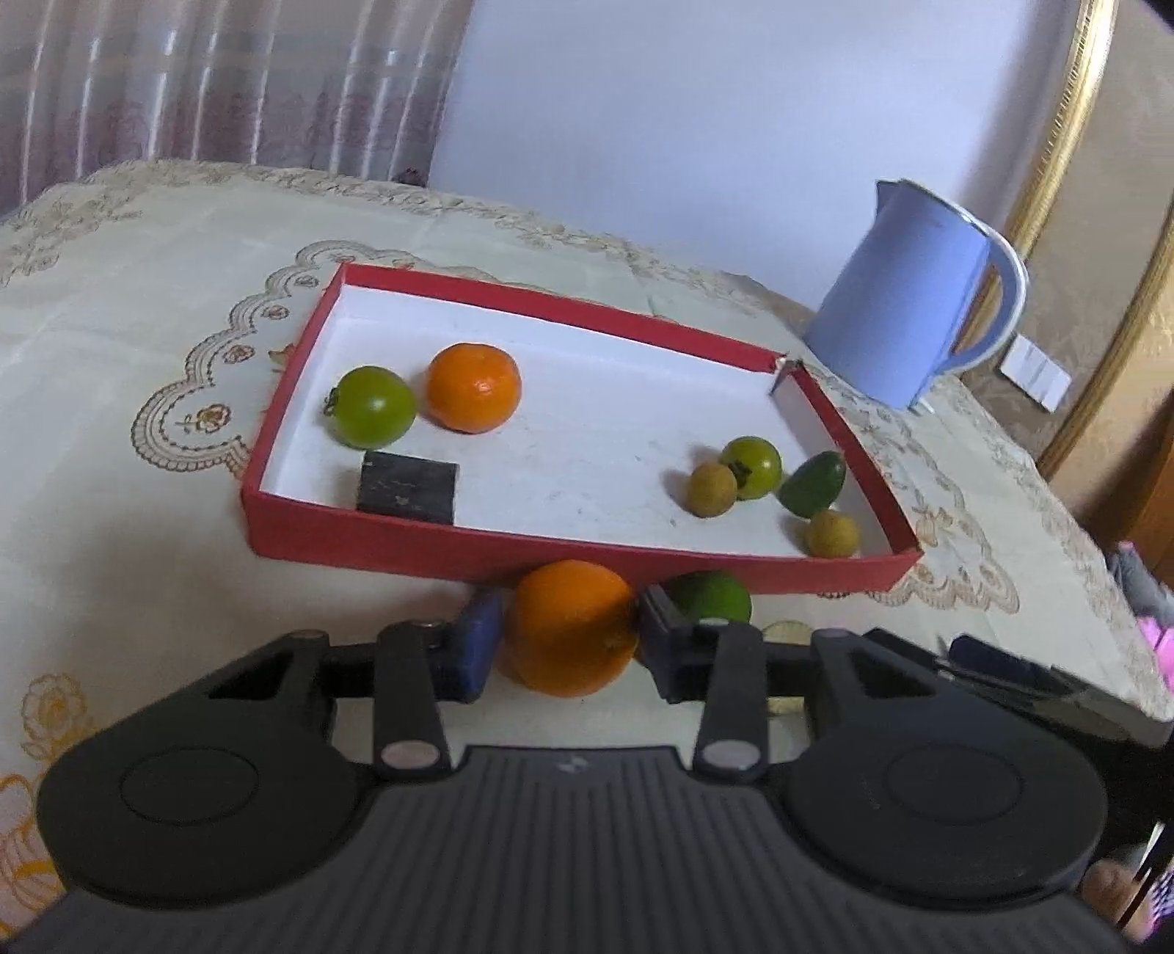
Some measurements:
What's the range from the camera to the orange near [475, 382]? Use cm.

The orange near [475, 382] sits about 23.3 cm away.

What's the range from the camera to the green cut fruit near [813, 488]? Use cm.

The green cut fruit near [813, 488] sits about 27.8 cm away.

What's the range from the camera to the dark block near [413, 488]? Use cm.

The dark block near [413, 488] sits about 17.1 cm away.

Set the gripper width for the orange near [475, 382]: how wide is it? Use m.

Roughly 0.042 m.

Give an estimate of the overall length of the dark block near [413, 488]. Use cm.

It's about 3.1 cm long.

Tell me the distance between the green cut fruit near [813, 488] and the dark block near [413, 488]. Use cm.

My estimate is 21.2 cm.

